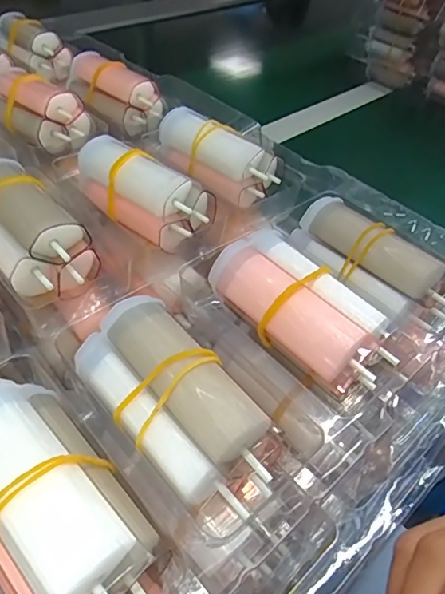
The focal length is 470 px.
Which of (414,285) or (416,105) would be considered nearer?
(414,285)

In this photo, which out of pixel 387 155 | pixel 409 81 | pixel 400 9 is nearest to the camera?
pixel 400 9

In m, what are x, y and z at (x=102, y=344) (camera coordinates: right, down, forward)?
(-0.038, 0.015, 0.150)

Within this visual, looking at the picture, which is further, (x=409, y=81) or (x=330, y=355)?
(x=409, y=81)

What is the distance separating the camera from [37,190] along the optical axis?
0.625ft

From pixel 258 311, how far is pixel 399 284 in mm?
57

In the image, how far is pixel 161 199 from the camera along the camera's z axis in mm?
198

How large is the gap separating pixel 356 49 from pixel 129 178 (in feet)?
1.848

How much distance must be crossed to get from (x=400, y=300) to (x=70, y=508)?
134mm

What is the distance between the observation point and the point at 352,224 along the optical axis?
0.655 feet

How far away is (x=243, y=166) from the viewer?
229 millimetres

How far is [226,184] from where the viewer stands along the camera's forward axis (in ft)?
0.779

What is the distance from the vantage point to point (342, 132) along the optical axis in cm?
73.9

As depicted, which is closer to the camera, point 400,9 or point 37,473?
point 37,473

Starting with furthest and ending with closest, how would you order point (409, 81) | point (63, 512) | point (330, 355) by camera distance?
point (409, 81)
point (330, 355)
point (63, 512)

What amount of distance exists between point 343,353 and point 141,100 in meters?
0.204

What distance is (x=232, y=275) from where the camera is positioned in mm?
173

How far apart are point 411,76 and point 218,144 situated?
512 millimetres

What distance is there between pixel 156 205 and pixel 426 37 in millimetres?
540

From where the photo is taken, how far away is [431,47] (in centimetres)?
57.4

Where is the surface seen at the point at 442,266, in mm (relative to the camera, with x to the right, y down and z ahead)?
(85, -12, 181)

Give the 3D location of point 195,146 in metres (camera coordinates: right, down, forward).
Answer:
(-0.014, -0.078, 0.243)

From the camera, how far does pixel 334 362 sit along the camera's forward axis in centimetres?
15.5
